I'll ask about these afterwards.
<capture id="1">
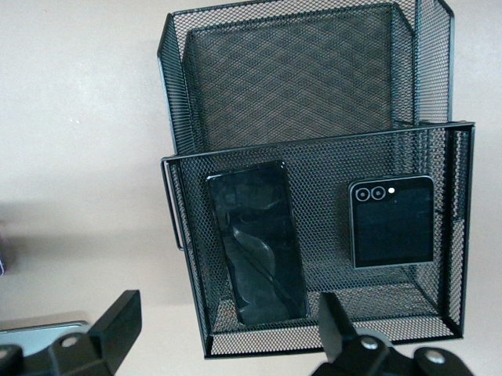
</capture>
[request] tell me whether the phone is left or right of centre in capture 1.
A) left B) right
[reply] B
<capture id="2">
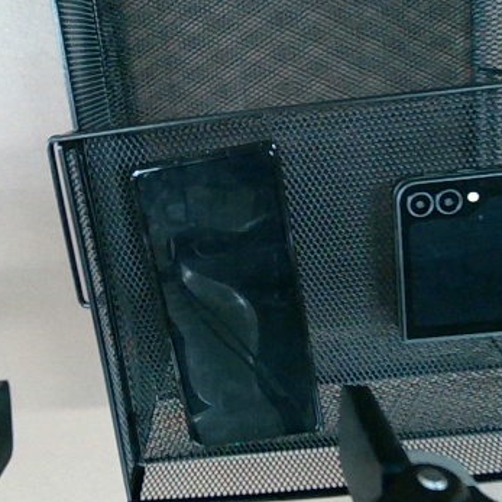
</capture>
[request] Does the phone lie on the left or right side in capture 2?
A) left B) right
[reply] B
